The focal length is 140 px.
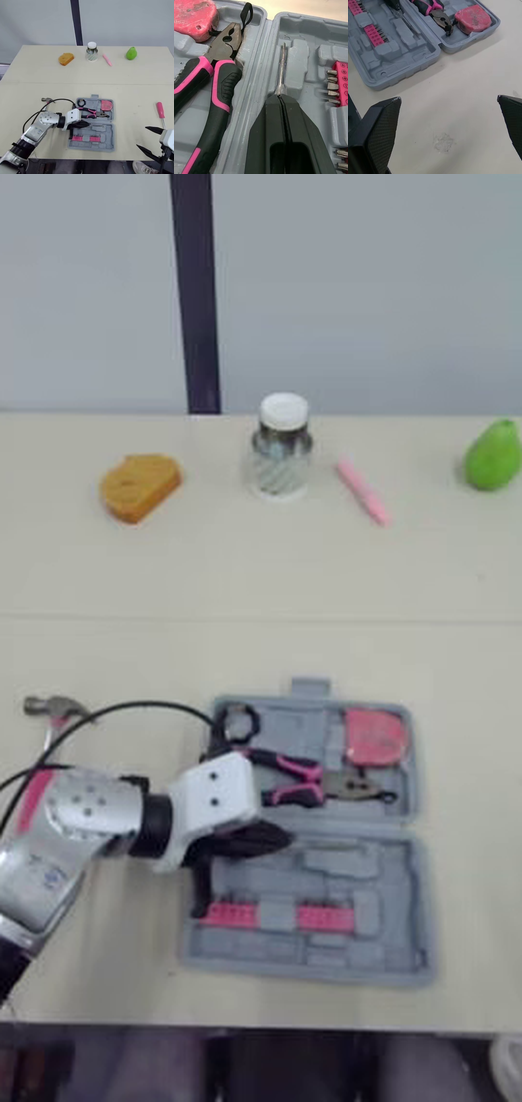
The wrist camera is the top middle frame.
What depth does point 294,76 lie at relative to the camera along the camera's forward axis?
12.1 centimetres

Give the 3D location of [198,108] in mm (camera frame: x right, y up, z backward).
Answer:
(-48, -16, -110)

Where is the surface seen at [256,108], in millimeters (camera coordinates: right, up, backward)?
(-3, -16, -104)

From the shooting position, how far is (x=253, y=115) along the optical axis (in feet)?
0.332

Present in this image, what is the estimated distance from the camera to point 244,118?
10.0 centimetres

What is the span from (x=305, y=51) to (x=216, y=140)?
11.1 cm

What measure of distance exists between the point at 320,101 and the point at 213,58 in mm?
101

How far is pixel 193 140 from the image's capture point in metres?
0.099

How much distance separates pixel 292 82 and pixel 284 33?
7.6 centimetres

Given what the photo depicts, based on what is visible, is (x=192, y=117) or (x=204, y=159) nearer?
(x=204, y=159)

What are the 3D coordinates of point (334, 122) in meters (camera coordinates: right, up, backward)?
(0.055, -0.027, -0.102)

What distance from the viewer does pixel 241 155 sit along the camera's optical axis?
0.291 feet

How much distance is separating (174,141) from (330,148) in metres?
0.109

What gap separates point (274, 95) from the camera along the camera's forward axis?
0.100 meters

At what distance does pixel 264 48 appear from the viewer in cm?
13.6

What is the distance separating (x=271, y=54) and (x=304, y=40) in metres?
0.043

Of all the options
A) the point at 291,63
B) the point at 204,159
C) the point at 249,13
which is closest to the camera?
the point at 204,159

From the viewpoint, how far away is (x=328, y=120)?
0.107 m

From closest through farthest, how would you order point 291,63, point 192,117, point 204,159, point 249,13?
point 204,159 → point 192,117 → point 291,63 → point 249,13

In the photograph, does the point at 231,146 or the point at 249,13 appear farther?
the point at 249,13

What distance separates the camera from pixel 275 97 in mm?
95

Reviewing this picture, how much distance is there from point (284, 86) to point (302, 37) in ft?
0.269

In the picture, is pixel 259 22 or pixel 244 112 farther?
pixel 259 22
